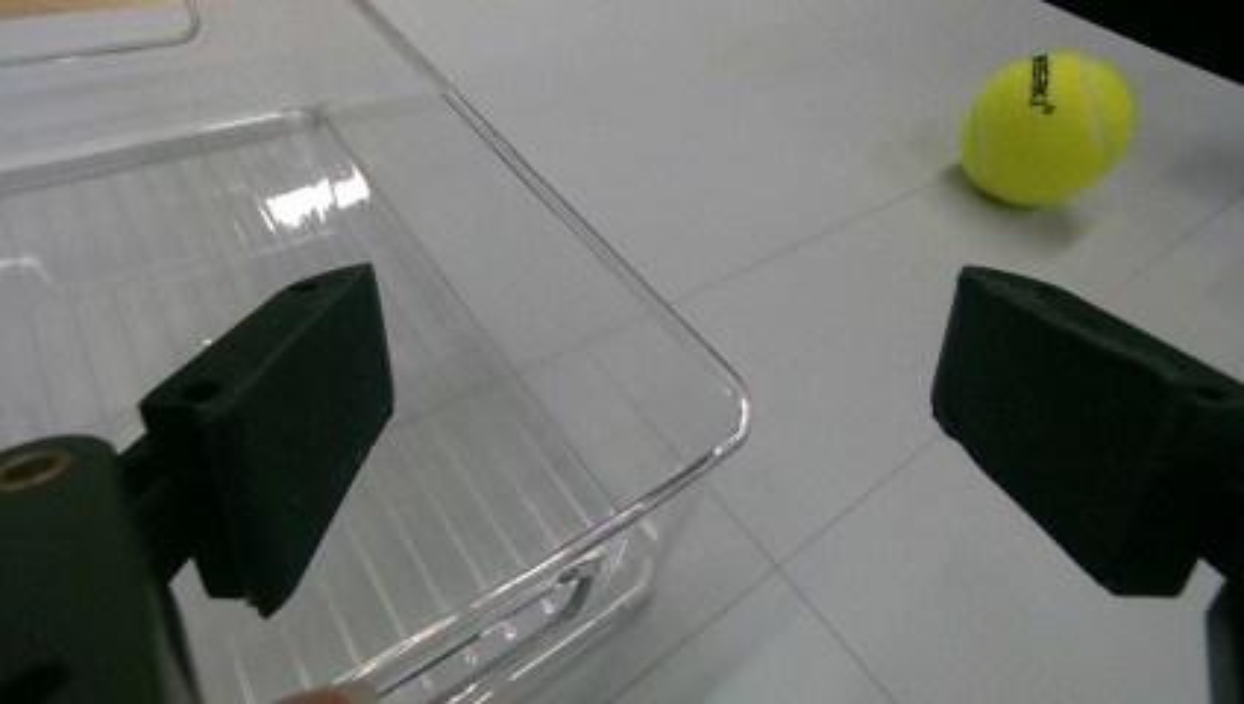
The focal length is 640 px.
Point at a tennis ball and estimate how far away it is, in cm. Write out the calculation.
Location: (1048, 121)
Edges: (1045, 57), (1045, 203)
Size in the image = 203 − 57 = 146 px
True size ≈ 6.3 cm
Distance from the camera = focal length × true size / size in the image = 640 × 6.3 / 146 = 27.6 cm
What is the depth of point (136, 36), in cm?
30.1
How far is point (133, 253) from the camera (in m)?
0.205
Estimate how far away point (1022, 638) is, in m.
0.165
